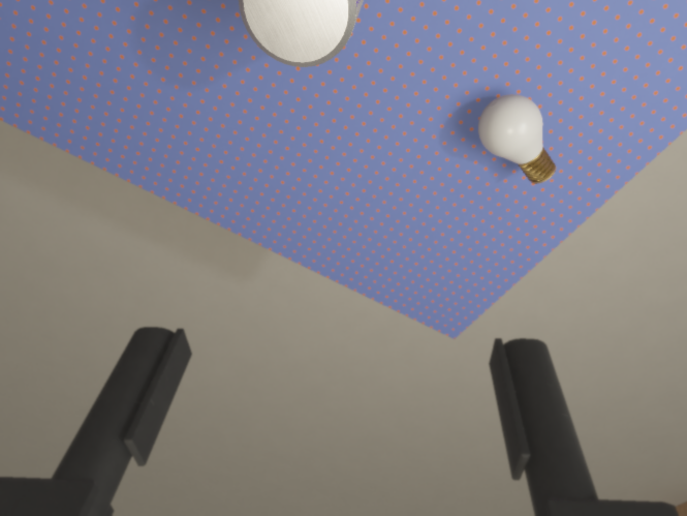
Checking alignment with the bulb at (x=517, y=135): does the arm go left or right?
right
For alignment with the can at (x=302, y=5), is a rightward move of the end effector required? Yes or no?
no
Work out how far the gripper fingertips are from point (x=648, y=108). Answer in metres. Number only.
0.401
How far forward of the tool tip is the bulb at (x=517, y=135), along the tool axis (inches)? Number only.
10.7
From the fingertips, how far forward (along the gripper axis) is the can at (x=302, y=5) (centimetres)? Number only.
20.4
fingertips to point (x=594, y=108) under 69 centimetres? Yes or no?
yes
